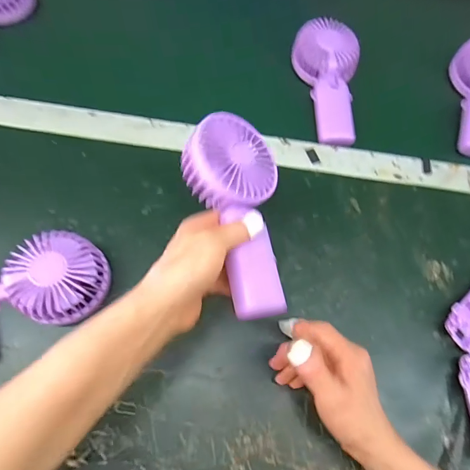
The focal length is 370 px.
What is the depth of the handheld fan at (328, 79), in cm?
49.2
